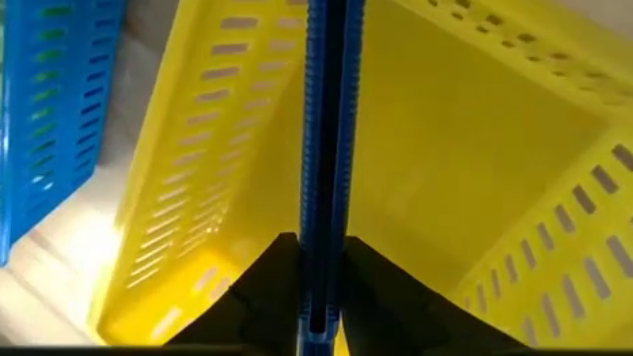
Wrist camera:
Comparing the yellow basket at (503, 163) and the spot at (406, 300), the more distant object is the yellow basket at (503, 163).
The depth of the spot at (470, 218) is 5.9 in.
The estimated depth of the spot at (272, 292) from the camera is 2.8 in.
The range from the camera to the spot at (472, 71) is 5.2 in.
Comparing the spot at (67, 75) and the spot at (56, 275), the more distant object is the spot at (56, 275).
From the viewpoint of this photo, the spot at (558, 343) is 4.7 in away.
